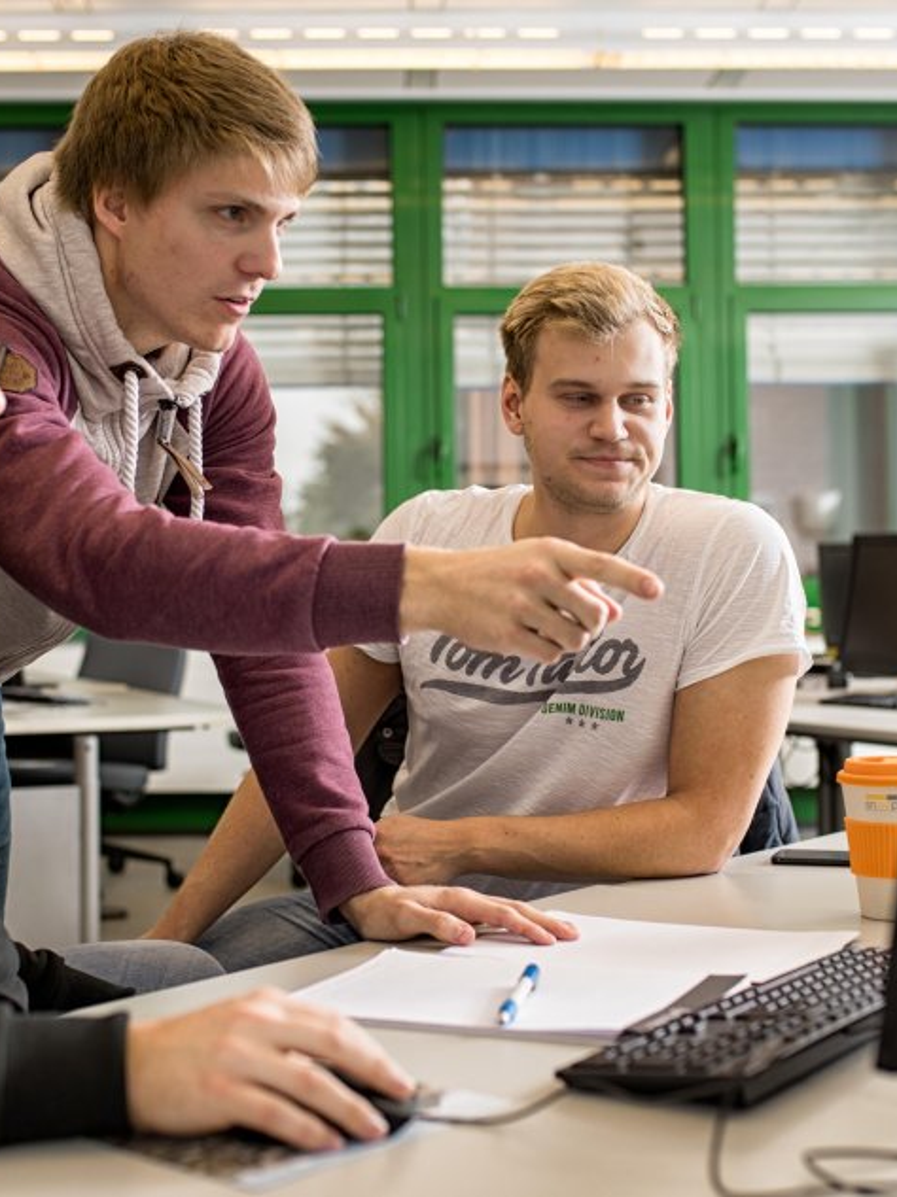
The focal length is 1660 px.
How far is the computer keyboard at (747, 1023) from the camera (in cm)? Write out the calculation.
Edge pixels: (562, 1082), (890, 956)
Actual size across the view ≈ 20.9 cm
Size in the image = √((890 − 562)² + (1082 − 956)²) = 351 px
Depth = focal length × actual size / size in the image = 1660 × 20.9 / 351 = 98.8 cm
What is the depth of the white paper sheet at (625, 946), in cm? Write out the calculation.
Edge pixels: (443, 951), (857, 933)
Actual size across the view ≈ 33.0 cm
Size in the image = √((857 − 443)² + (951 − 933)²) = 414 px
Depth = focal length × actual size / size in the image = 1660 × 33.0 / 414 = 132.3 cm
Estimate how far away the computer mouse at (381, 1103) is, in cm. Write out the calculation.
Edge pixels: (337, 1077), (435, 1096)
Actual size across the view ≈ 5.4 cm
Size in the image = √((435 − 337)² + (1096 − 1077)²) = 100 px
Depth = focal length × actual size / size in the image = 1660 × 5.4 / 100 = 89.6 cm
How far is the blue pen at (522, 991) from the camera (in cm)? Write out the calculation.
Edge pixels: (538, 963), (499, 1027)
Actual size across the view ≈ 5.2 cm
Size in the image = √((538 − 499)² + (1027 − 963)²) = 75 px
Depth = focal length × actual size / size in the image = 1660 × 5.2 / 75 = 115.1 cm
